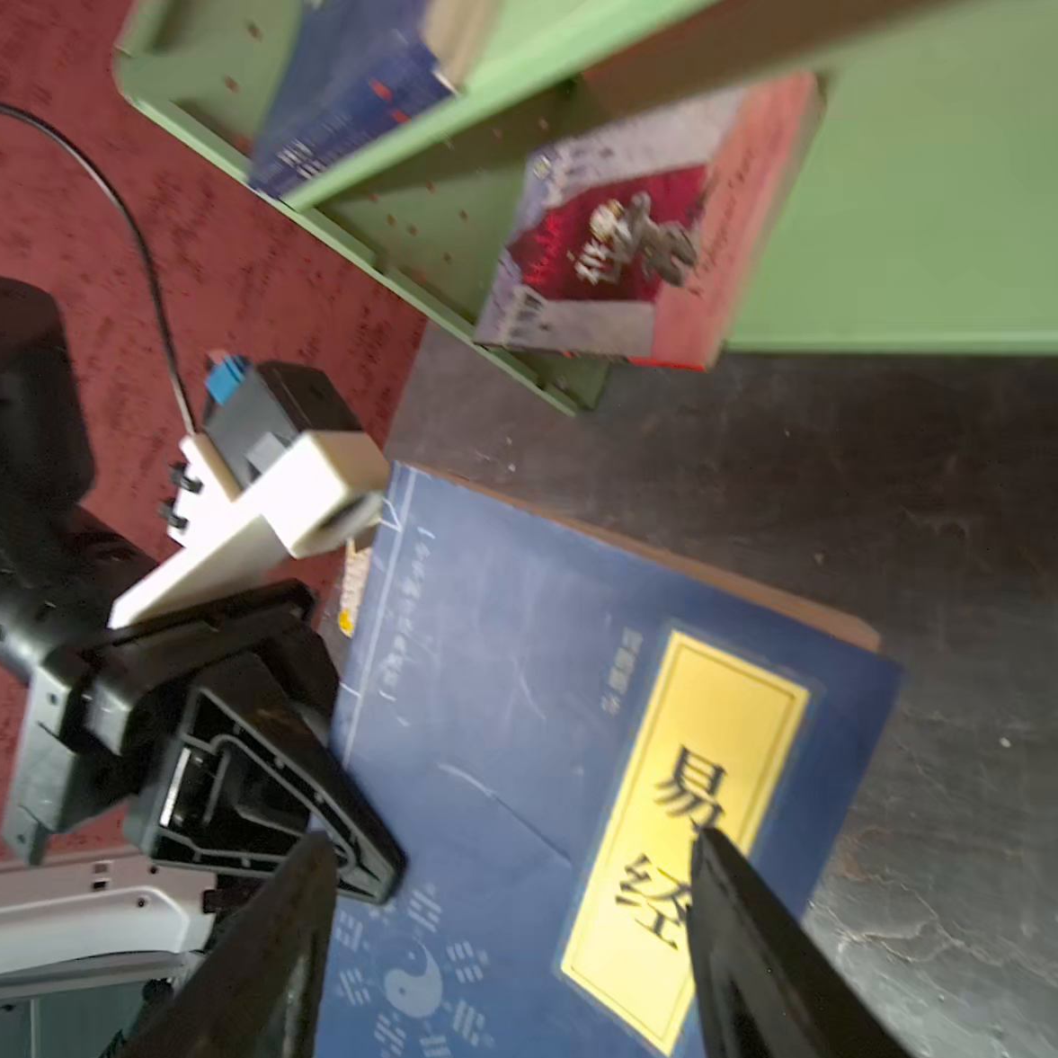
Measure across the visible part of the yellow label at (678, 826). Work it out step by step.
True span ≈ 9.0 cm
Endpoints: (608, 1007), (743, 659)
Apparent span = sqrt((743 - 608)^2 + (1007 - 659)^2) = 373 px
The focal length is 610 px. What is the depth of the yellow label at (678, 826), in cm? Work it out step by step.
Distance = focal length * true span / apparent span = 610 * 9.0 / 373 = 14.7 cm
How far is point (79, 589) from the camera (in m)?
0.201
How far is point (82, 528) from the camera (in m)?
0.226
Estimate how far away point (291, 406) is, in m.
0.162
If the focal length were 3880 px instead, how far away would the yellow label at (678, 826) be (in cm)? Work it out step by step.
Distance = focal length * true span / apparent span = 3880 * 9.0 / 373 = 93.6 cm
